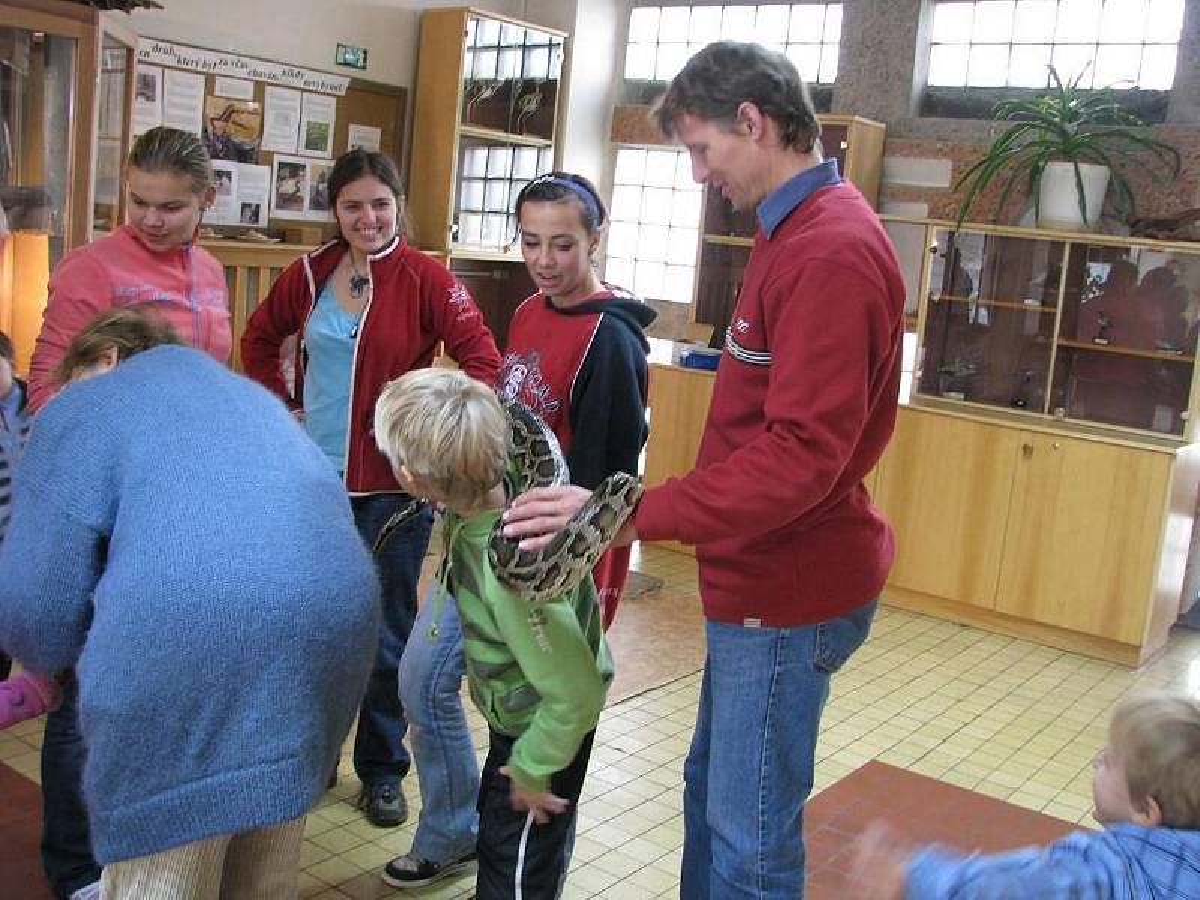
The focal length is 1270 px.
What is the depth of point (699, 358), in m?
6.566
